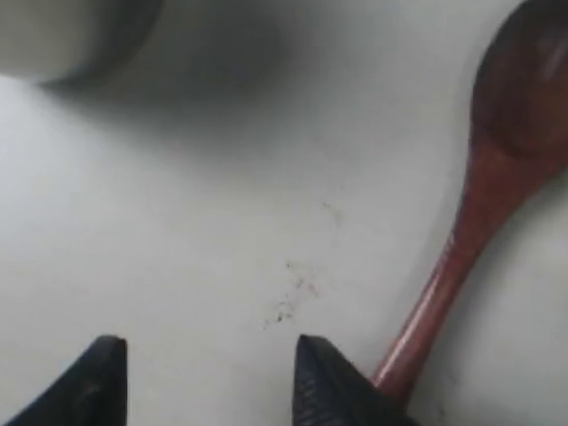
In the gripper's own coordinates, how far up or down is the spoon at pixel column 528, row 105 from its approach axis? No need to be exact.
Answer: up: 5 cm
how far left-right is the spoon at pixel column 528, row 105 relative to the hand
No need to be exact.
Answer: right: 8 cm
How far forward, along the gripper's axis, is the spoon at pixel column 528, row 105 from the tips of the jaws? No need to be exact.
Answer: 5 cm
